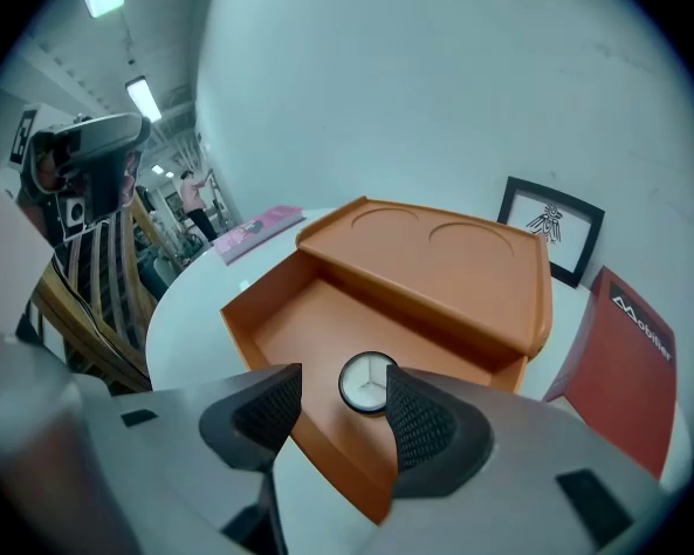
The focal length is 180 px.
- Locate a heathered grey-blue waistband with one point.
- The camera can't see the heathered grey-blue waistband from here.
